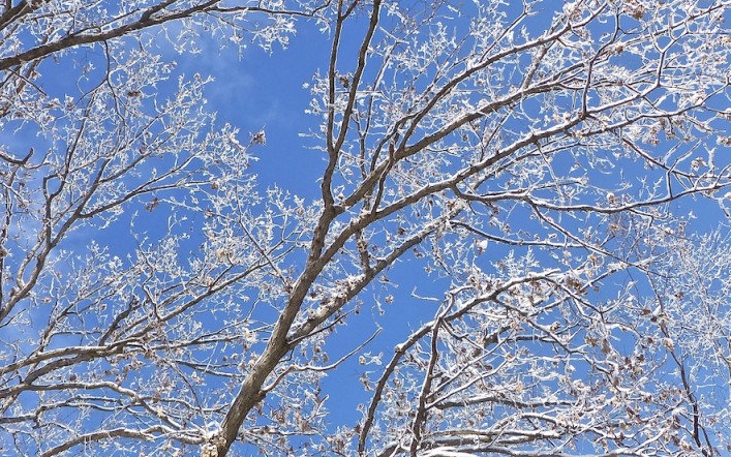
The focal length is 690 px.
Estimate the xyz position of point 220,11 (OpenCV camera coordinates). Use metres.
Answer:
(-1.25, -1.87, 5.90)

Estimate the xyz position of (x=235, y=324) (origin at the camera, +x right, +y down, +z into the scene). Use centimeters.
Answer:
(-156, 114, 836)

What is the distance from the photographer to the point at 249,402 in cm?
554

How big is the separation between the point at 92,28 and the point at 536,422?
5283mm

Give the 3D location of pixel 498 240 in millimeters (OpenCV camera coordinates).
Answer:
(1160, 100, 6080)

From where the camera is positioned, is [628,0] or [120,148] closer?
[628,0]

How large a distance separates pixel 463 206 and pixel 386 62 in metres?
1.58

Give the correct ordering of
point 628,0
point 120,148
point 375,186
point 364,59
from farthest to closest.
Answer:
point 120,148 → point 375,186 → point 364,59 → point 628,0

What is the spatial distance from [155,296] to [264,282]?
1.45m

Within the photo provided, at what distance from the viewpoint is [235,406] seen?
5.50 meters

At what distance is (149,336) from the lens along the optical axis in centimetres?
672

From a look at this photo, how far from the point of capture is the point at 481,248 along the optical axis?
6439mm

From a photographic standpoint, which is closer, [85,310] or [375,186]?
[375,186]

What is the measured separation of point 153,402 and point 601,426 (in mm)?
4501

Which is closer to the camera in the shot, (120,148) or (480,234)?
(480,234)

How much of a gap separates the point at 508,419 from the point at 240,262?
352cm

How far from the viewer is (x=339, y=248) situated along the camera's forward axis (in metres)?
5.82

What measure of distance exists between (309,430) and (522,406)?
214 cm

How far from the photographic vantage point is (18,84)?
5085mm

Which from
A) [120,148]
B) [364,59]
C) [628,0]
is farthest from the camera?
[120,148]

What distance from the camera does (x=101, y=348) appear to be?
21.1 ft

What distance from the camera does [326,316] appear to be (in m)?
6.07

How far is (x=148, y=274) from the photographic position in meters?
8.31
